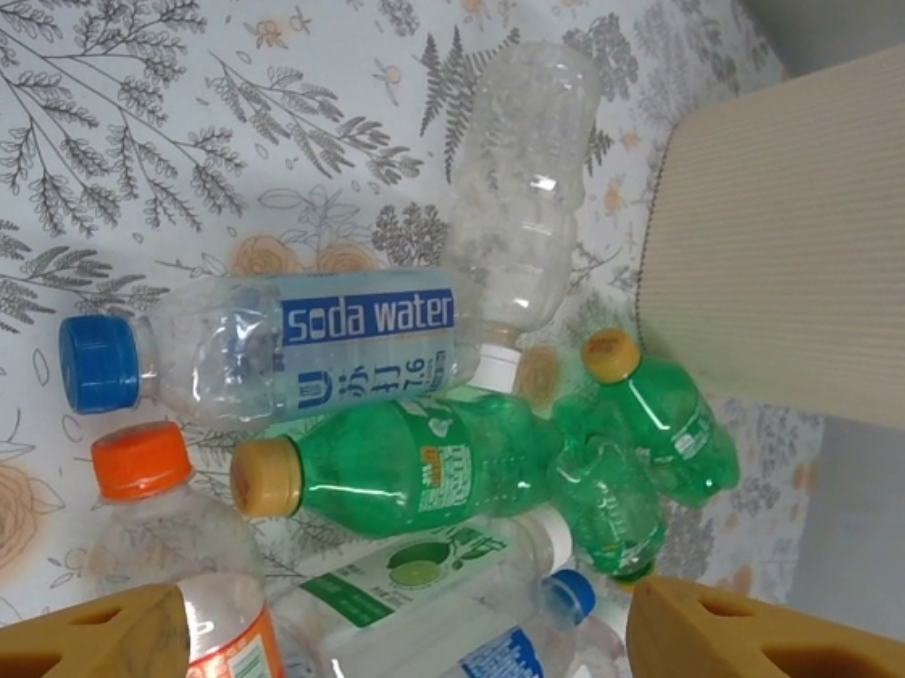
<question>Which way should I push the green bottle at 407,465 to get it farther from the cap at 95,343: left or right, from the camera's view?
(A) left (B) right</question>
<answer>(B)</answer>
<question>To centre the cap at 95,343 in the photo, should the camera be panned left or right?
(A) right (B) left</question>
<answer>(B)</answer>
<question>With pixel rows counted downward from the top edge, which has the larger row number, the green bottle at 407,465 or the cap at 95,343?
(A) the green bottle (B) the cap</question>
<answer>(A)</answer>
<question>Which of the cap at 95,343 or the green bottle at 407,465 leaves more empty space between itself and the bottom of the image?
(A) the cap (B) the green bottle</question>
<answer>(A)</answer>
